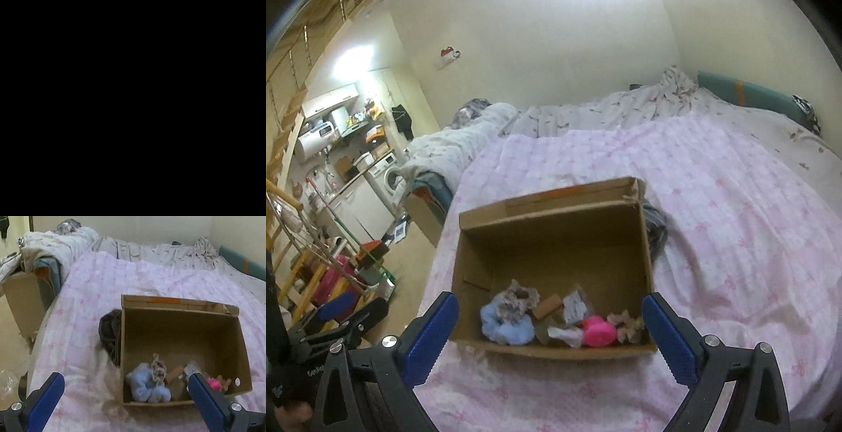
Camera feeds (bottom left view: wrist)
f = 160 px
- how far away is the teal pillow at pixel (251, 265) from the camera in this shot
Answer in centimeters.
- around 98 centimeters
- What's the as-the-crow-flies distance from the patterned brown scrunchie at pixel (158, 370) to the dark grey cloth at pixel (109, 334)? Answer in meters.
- around 0.17 meters
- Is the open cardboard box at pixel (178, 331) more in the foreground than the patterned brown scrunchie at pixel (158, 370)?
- no
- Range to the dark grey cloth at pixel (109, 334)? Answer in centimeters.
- around 41 centimeters
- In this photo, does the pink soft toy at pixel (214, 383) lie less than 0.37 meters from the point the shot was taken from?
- yes
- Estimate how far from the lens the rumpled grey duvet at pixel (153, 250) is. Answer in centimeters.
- around 114 centimeters
